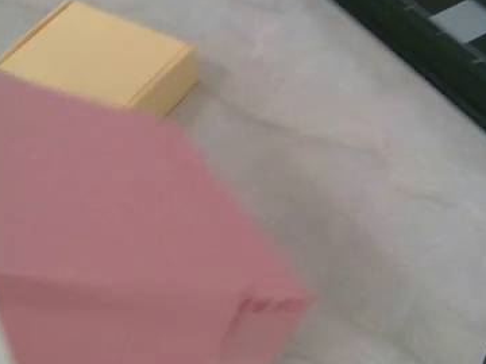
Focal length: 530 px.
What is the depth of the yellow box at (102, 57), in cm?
50.5
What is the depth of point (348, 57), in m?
0.476
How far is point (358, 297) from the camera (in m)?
0.347
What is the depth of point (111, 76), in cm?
44.2
